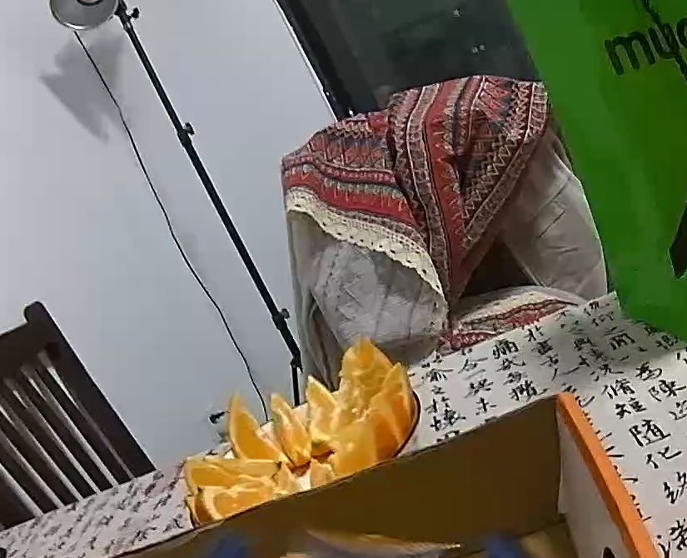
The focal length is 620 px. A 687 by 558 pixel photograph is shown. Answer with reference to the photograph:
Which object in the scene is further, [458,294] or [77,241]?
[77,241]

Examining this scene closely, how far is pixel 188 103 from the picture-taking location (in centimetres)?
166.1

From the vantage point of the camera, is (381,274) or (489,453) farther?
(381,274)

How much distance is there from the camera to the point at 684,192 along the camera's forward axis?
1.182ft

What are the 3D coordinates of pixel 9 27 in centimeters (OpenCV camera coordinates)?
(-89.5, -72.4, 141.5)

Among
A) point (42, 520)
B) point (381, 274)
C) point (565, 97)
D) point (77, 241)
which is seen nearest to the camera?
point (565, 97)

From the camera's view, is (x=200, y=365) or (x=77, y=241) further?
(x=200, y=365)

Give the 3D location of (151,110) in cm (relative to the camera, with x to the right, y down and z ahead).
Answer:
(-53.1, -48.6, 163.6)

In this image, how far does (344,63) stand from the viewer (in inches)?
71.83

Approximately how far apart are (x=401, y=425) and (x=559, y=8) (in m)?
0.289

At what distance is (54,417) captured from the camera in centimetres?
102.3

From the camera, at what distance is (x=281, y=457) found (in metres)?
0.453

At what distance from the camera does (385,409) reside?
382 mm

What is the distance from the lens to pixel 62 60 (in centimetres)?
162.5

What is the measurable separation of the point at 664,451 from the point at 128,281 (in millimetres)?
1440

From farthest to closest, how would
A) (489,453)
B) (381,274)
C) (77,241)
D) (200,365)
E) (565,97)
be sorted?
(200,365) → (77,241) → (381,274) → (565,97) → (489,453)

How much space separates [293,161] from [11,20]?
1.013 metres

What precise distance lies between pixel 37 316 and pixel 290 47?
1090 mm

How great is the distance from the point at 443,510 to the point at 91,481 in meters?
0.930

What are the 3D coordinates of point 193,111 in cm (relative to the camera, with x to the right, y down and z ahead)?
(-41.5, -48.0, 166.4)

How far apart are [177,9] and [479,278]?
1214mm

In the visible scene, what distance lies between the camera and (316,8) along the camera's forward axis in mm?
1785

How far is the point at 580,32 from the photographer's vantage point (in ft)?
1.138
